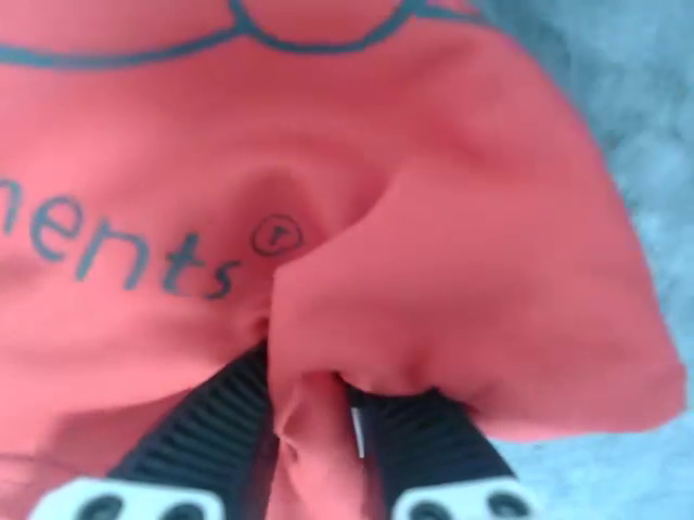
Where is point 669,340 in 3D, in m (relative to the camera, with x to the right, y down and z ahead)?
(0.076, 0.019, 0.119)

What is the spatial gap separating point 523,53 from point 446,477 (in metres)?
0.076

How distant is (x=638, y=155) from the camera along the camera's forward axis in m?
0.101

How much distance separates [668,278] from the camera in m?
0.115

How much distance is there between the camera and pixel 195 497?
0.241ft

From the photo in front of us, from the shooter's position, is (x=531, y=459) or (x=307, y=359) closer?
(x=307, y=359)

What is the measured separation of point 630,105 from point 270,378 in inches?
3.64

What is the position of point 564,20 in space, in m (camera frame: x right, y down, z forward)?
(0.037, -0.043, 0.088)

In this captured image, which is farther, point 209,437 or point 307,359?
point 307,359

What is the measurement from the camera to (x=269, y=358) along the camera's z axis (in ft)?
0.366

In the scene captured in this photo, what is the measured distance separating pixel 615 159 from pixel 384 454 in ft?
0.245

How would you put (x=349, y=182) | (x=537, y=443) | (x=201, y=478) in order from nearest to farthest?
(x=201, y=478), (x=349, y=182), (x=537, y=443)

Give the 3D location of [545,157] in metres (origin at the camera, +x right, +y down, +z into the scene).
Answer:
(0.037, -0.020, 0.096)

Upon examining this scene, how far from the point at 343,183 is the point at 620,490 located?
135 mm

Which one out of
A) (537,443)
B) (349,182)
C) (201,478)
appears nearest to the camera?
(201,478)

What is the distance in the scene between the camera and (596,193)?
0.100 m

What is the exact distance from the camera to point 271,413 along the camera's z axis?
0.103m

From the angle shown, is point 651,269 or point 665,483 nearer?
point 651,269

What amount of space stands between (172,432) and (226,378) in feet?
0.058

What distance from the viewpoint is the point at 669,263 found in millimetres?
114

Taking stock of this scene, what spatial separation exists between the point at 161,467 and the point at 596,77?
0.342 ft

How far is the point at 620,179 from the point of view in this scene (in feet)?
0.338

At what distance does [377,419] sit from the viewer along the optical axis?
0.321ft
